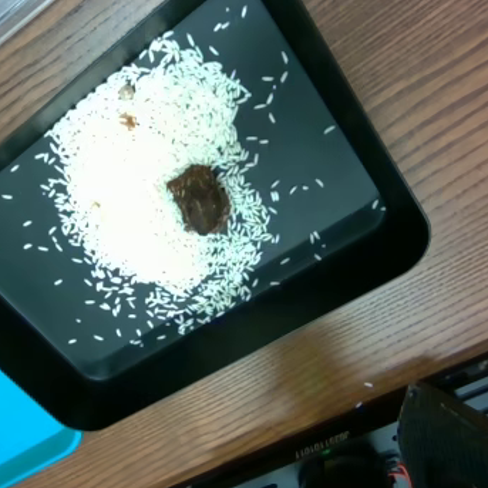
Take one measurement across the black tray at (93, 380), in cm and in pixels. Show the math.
Real size: about 19.8 cm
Opposite edges: (69, 85), (228, 362)
Size in pixels = sqrt((228 - 69)^2 + (362 - 85)^2) = 319 px
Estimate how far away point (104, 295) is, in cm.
32.4
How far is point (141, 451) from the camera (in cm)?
39.6
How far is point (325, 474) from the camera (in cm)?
31.7
